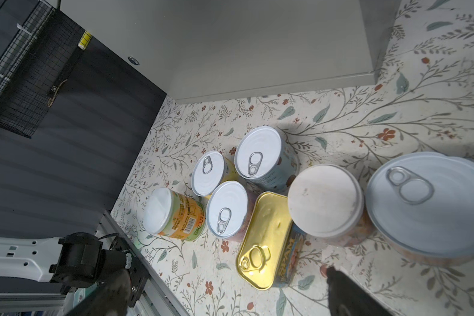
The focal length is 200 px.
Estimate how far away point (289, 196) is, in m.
0.209
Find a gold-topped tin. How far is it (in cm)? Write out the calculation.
Location: (273, 242)
Opposite edges: (245, 234), (298, 251)
Apparent size = √((298 − 245)² + (251 − 234)²) = 56 px
Physical size ≈ 6.5 cm
Depth = focal length × physical size ÷ apparent size = 200 × 6.5 ÷ 56 = 23.2 cm
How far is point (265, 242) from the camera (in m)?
0.236
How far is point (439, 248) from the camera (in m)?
0.137
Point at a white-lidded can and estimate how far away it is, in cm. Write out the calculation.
Location: (265, 159)
Opposite edges: (252, 183), (281, 138)
Apparent size = √((281 − 252)² + (183 − 138)²) = 54 px
Physical size ≈ 6.7 cm
Depth = focal length × physical size ÷ apparent size = 200 × 6.7 ÷ 54 = 24.8 cm
